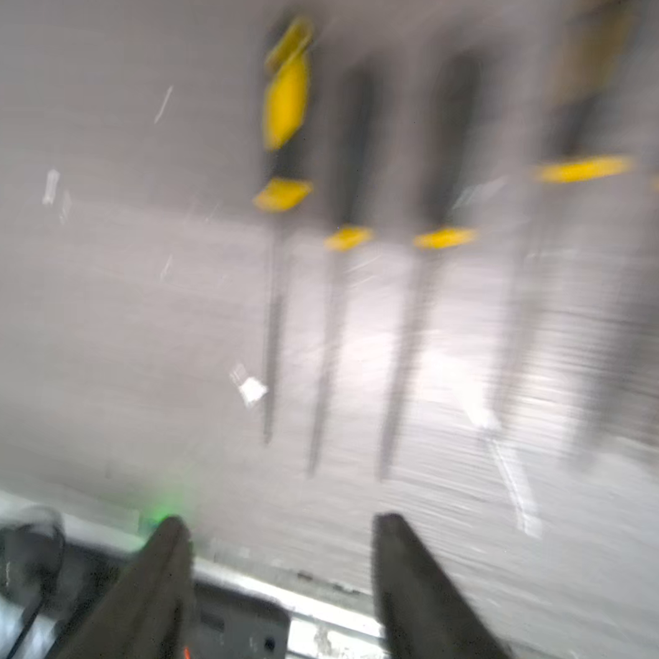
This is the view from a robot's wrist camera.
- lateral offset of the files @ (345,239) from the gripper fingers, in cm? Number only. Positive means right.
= +2.9
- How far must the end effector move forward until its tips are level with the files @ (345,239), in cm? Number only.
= 9.9
